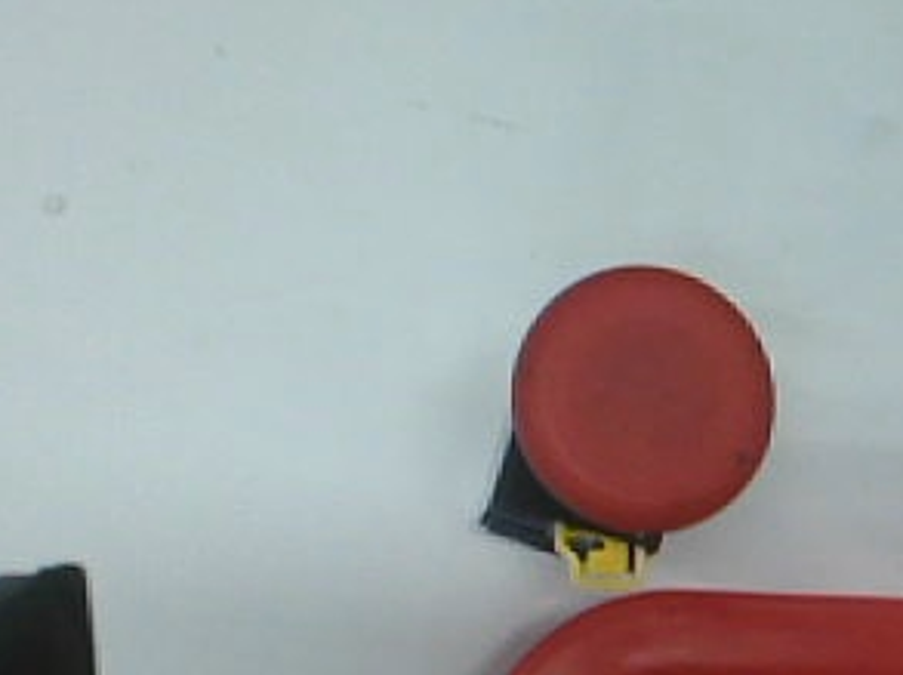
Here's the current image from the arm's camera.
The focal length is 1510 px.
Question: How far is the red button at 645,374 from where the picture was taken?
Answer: 22 centimeters

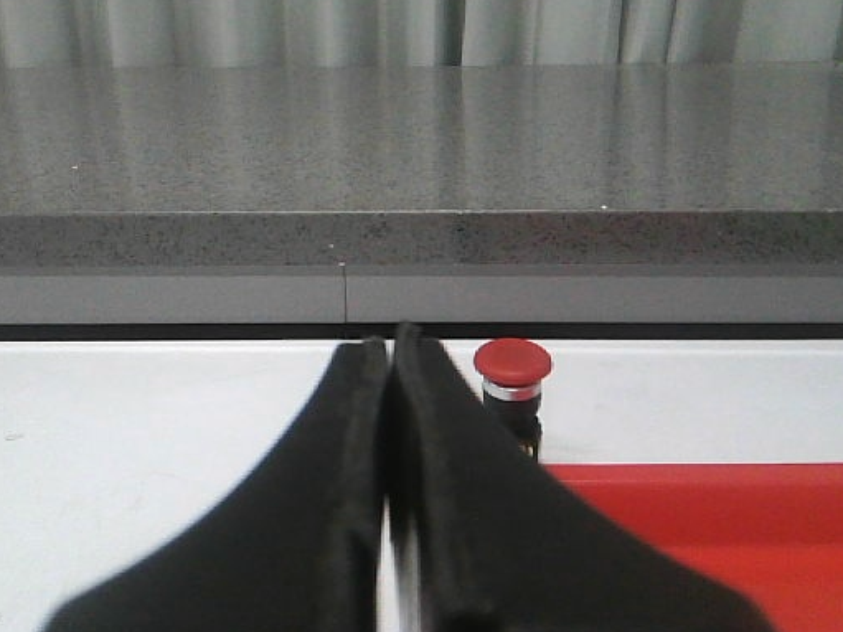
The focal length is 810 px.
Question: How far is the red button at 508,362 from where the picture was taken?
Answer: 40 centimeters

